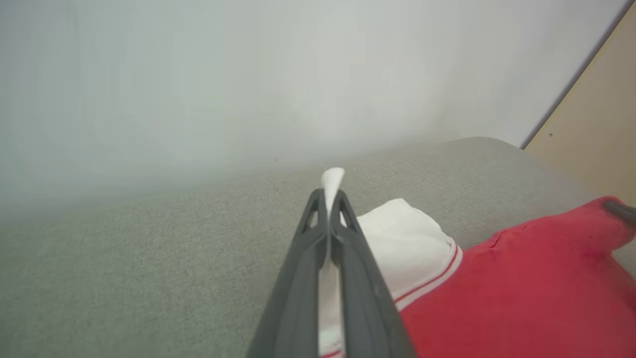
Is pixel <78, 30> more than 50 centimeters from where the picture was taken? Write 1 for yes and 0 for no.
0
Depth-wise, which is further back, pixel <210, 51> or pixel <262, 237>? Tell me briefly.
Pixel <210, 51>, by depth.
distance camera pixel <259, 292>
Tell me briefly.
It's about 18.6 centimeters away.
